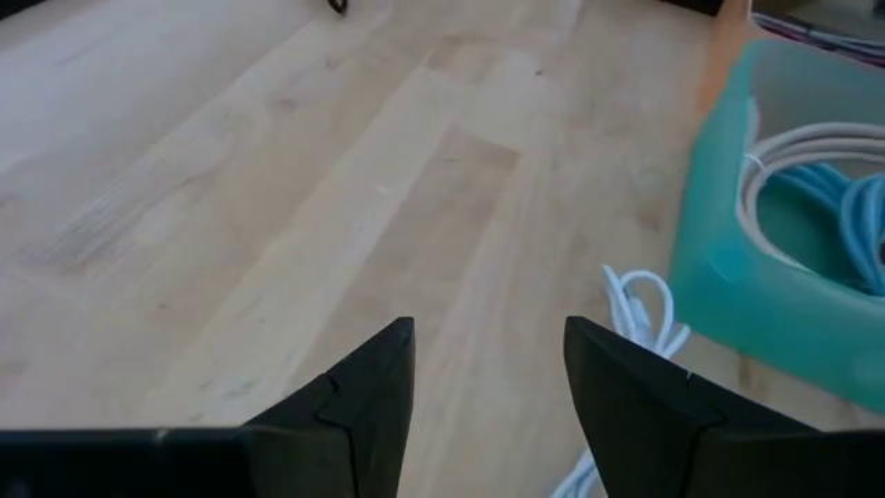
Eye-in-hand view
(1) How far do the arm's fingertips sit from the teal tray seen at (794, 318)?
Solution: About 16.5 cm
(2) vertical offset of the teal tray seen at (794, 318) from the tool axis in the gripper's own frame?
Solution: Down by 3.7 cm
